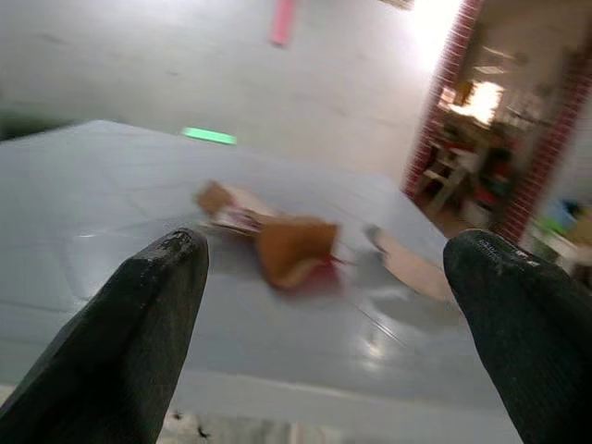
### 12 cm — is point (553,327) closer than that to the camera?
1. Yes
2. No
1. Yes

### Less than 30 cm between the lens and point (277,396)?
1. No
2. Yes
2. Yes

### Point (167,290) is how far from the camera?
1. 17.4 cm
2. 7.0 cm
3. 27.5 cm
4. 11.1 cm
2. 7.0 cm

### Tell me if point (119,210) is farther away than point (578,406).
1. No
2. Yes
2. Yes

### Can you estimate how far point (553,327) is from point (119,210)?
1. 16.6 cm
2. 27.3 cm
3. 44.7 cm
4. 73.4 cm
3. 44.7 cm

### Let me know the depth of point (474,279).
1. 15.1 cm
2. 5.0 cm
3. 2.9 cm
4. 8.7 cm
4. 8.7 cm

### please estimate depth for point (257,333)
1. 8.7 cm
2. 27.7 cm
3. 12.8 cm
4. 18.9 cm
2. 27.7 cm

